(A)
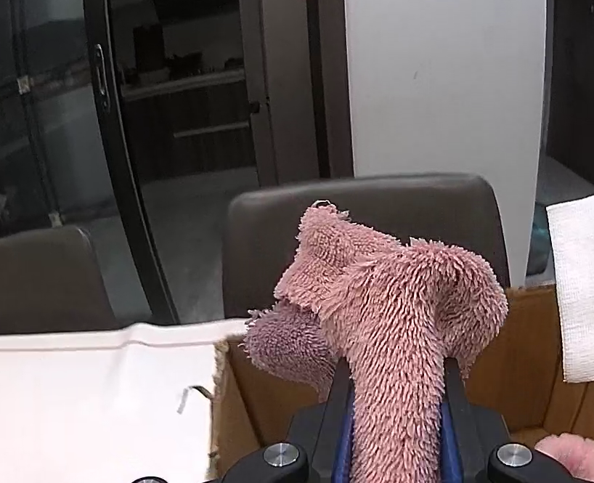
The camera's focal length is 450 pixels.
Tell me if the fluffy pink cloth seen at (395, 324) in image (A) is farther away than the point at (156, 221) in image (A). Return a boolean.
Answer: False
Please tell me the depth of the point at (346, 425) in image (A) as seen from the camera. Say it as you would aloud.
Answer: Three inches.
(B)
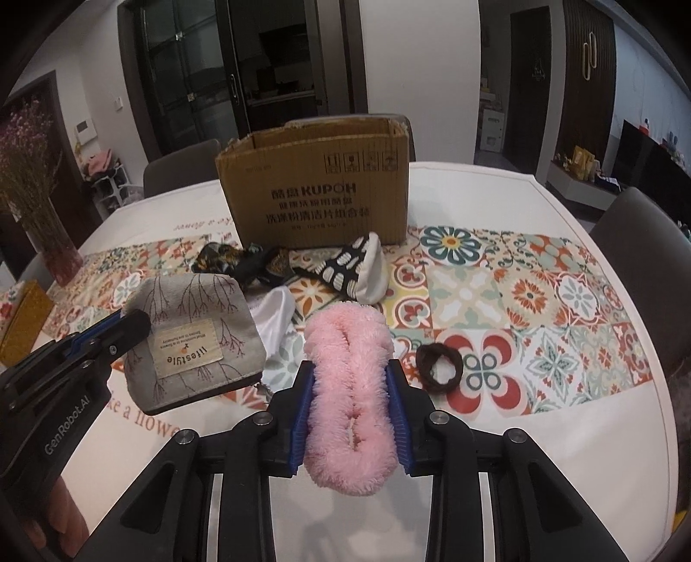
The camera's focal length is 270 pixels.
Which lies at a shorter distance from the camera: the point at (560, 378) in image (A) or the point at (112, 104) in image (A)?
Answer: The point at (560, 378) in image (A).
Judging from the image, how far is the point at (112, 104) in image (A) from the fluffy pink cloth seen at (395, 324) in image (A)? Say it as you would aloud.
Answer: Fifty-six inches.
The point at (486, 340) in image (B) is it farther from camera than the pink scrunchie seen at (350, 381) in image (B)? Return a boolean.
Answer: True
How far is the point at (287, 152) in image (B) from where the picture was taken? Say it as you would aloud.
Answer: Ten inches.
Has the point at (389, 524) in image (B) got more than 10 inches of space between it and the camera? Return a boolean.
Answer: False
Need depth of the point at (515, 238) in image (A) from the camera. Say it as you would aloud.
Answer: Fifty-four inches.
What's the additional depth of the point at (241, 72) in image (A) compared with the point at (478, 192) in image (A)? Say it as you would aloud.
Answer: Ninety-four inches.
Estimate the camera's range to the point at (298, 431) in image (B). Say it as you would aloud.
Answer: Three inches.
